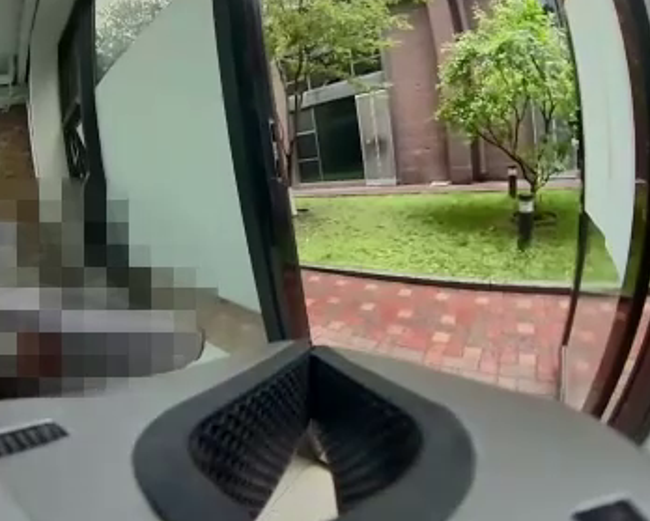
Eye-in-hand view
The z-distance from the camera to pixel x=353, y=329 is 6.1 ft.
Of pixel x=150, y=90 and pixel x=411, y=320, the one sitting further away is pixel x=411, y=320.
The distance between the lens and pixel x=516, y=28 is 6.4 ft.
The real-world distance between pixel x=316, y=215 and pixel x=353, y=329 is approximately 10.6 ft.
The picture puts pixel x=316, y=215 at a depth of 15.9 ft.
The distance from the camera to pixel x=88, y=157 is 4.6 ft.
Along the camera's viewing axis, pixel x=84, y=73 is 3.9 ft out.
